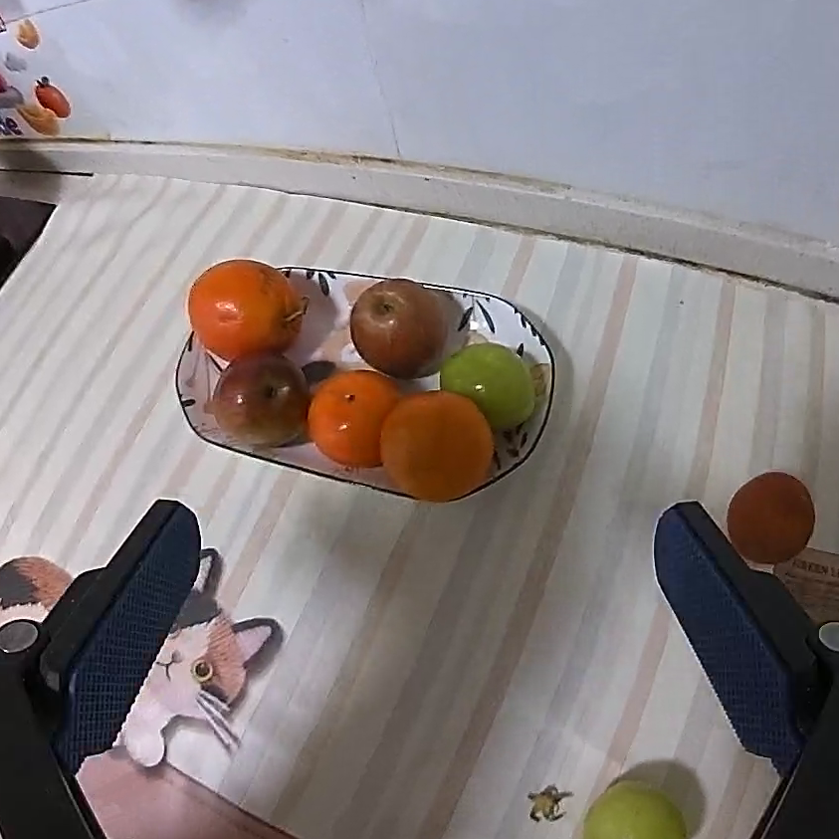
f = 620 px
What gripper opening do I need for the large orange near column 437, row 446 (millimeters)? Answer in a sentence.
The large orange near column 437, row 446 has a width of 60 mm.
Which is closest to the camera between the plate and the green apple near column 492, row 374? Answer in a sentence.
Of the plate and the green apple near column 492, row 374, the shallower in depth is the green apple.
